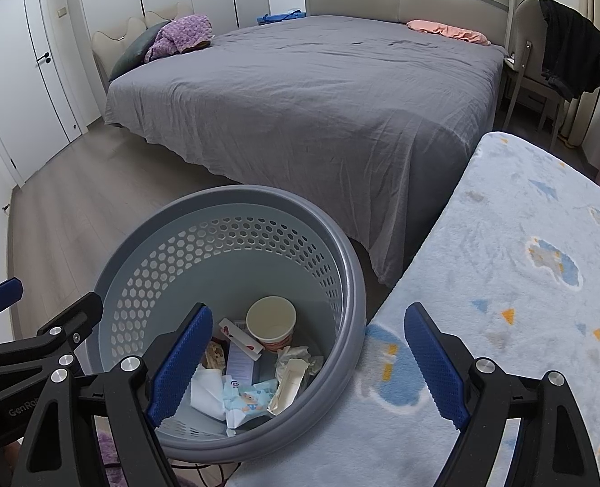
1. Determine whether the paper cup at x=271, y=317 is located at a distance greater than 10 in from the camera. True or false?
True.
2. Estimate the true distance between the paper cup at x=271, y=317 and the blue wipe pack at x=247, y=397.
Close to 4.7 in.
3. Could you estimate how far the cloud-patterned blue blanket at x=532, y=293 is from the camera?
The depth is 7.5 in.
4. What's the range from the camera to the blue wipe pack at x=247, y=397?
Maybe 12.4 in.
5. How far back from the lens is the grey perforated bin at x=234, y=194?
About 11.4 in.
